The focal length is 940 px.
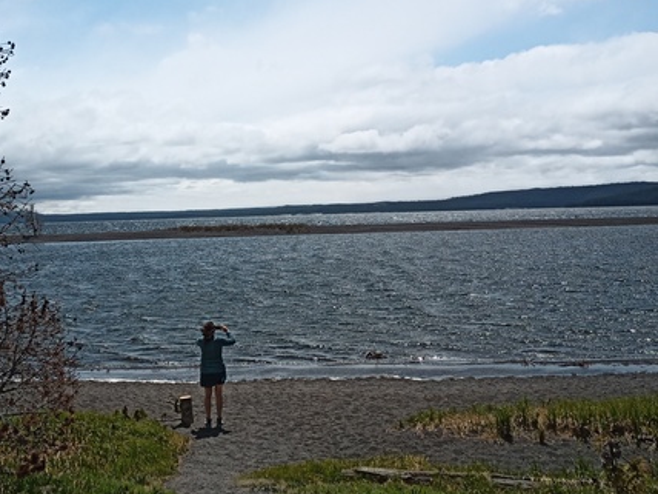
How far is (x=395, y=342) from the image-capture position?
136ft

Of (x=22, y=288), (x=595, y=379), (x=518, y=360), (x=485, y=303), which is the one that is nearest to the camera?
(x=22, y=288)

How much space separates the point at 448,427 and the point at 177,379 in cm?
1397

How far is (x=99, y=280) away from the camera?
75.8 metres

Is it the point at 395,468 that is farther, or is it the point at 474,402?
the point at 474,402

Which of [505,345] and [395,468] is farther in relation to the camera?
[505,345]

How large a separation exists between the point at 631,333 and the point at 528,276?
3421cm

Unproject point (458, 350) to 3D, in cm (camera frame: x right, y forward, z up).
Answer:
(530, 3933, -419)

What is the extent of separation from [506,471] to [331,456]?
11.4 ft

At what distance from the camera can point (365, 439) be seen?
61.4ft

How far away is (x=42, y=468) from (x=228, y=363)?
23187mm

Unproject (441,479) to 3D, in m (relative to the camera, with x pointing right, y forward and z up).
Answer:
(1.56, 13.44, -3.21)

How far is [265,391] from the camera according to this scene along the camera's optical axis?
26619mm

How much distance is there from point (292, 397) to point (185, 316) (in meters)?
25.9

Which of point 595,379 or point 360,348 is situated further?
point 360,348

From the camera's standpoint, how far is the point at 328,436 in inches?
750

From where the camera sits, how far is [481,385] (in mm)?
28596

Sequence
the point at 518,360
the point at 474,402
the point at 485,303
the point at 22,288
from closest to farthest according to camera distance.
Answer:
the point at 22,288, the point at 474,402, the point at 518,360, the point at 485,303

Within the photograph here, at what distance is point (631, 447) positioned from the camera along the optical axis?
17.8 meters

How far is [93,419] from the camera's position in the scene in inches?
719

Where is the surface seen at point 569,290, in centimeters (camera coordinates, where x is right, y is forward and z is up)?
(1605, 6422, -281)

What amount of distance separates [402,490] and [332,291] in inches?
2141

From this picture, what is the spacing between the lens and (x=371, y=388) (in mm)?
27718
